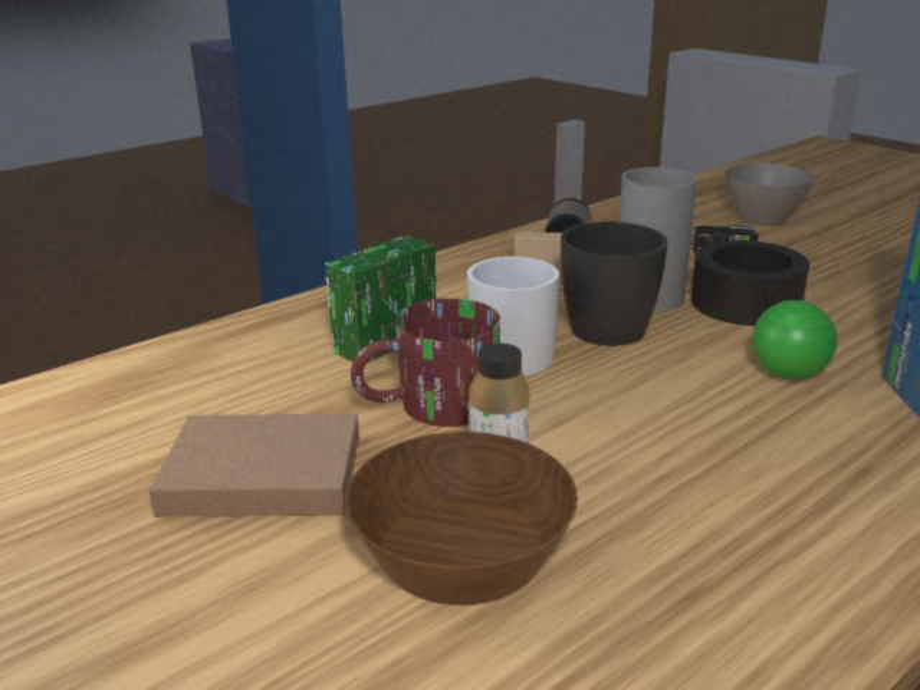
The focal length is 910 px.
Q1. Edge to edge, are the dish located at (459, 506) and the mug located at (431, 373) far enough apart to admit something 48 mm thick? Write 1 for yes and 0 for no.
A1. 1

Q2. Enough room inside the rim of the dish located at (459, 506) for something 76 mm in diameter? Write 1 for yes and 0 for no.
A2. 1

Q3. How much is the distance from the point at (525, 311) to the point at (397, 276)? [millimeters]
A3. 123

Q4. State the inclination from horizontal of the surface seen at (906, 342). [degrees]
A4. 90

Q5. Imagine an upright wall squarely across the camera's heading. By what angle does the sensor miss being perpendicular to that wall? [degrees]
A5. 64

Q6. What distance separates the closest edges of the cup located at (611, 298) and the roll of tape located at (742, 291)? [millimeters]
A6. 58

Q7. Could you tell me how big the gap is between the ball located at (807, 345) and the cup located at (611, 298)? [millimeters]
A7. 91

